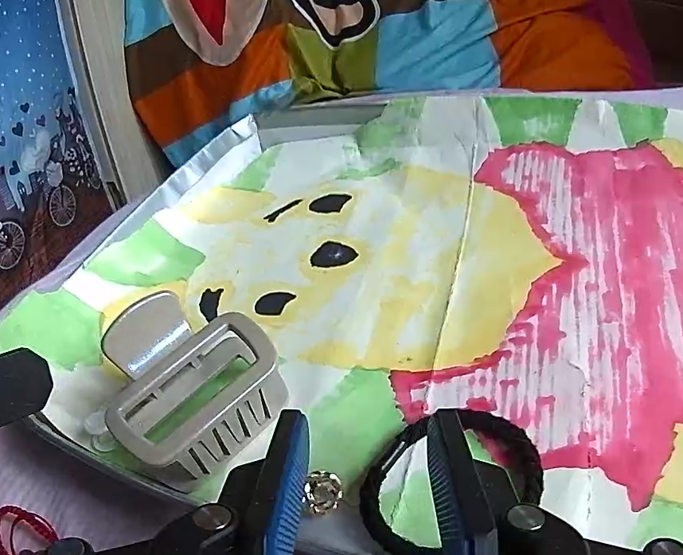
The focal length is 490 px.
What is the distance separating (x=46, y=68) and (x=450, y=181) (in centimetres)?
98.1

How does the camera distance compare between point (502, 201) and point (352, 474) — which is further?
point (502, 201)

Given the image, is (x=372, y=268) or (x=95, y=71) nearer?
(x=372, y=268)

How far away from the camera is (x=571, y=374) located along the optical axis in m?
0.156

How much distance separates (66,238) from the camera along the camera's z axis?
952 millimetres

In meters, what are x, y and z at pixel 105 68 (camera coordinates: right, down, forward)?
(-0.607, -0.541, 1.069)

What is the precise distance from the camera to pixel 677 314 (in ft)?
0.545

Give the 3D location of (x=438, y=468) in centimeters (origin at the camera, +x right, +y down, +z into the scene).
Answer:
(2.1, 4.2, 10.0)

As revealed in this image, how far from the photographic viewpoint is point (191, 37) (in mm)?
1072

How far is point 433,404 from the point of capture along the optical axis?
0.161 meters

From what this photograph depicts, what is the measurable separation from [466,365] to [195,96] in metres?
1.146

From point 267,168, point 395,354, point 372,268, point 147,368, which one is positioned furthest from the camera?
point 267,168

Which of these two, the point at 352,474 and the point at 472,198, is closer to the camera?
the point at 352,474

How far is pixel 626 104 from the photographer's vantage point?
0.773ft

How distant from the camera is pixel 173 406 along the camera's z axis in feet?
0.479

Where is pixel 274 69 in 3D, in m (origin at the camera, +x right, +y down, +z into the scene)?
(-0.157, -0.479, 1.050)

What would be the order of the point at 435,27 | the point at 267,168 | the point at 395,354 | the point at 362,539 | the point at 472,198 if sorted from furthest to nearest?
the point at 435,27
the point at 267,168
the point at 472,198
the point at 395,354
the point at 362,539

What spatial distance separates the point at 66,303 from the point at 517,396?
7.65 inches

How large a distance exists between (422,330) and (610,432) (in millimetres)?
82

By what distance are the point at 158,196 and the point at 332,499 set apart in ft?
0.640

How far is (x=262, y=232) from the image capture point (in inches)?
10.27

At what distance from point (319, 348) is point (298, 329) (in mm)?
15

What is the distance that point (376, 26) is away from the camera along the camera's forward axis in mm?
1055
